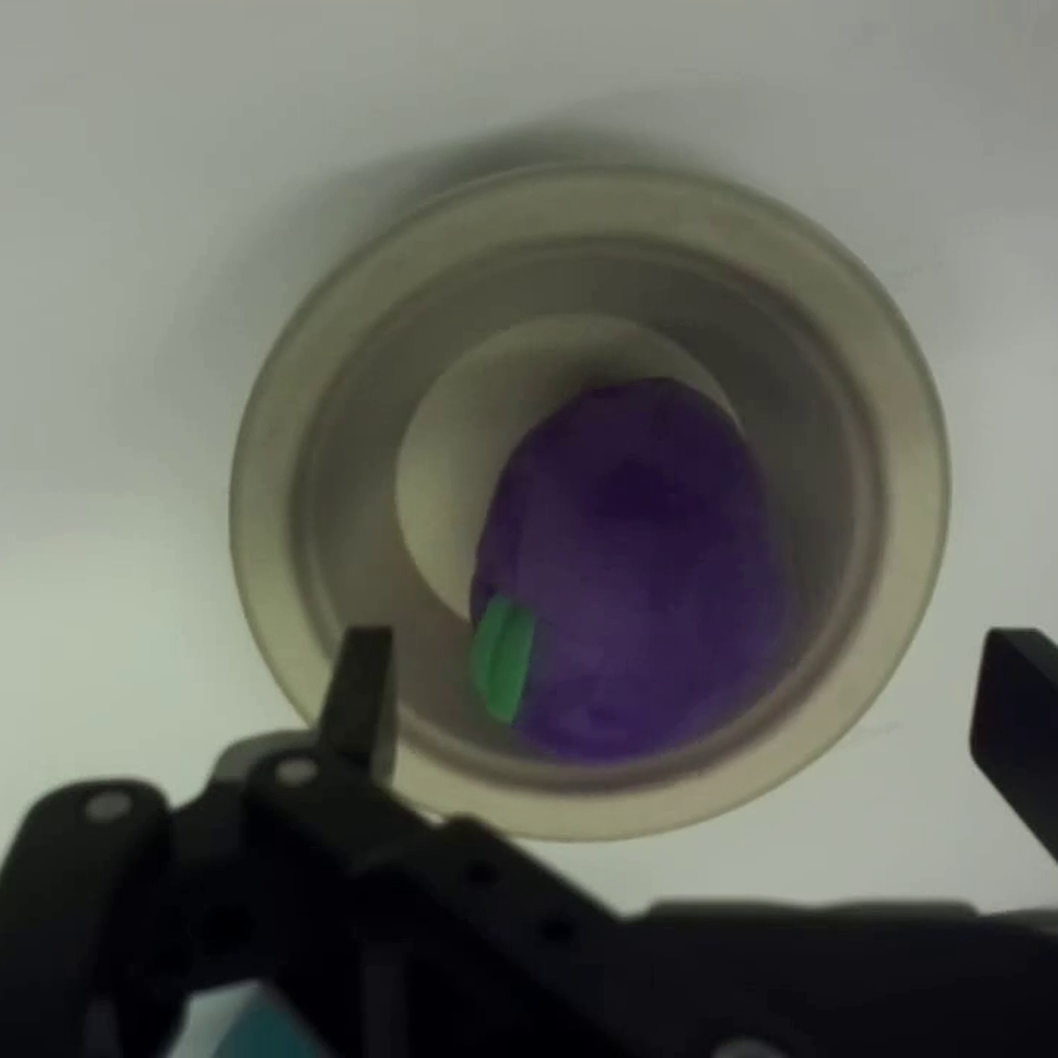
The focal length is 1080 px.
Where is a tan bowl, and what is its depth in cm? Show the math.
Position in the image: (910, 501)
Opposite edges: (231, 502), (948, 502)
Size in pixels = 948 − 231 = 717 px
True size ≈ 16.0 cm
Depth = focal length × true size ÷ size in pixels = 1080 × 16.0 ÷ 717 = 24.1 cm
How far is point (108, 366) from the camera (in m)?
0.26
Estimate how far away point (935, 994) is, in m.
0.09
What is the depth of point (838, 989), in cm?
8.7
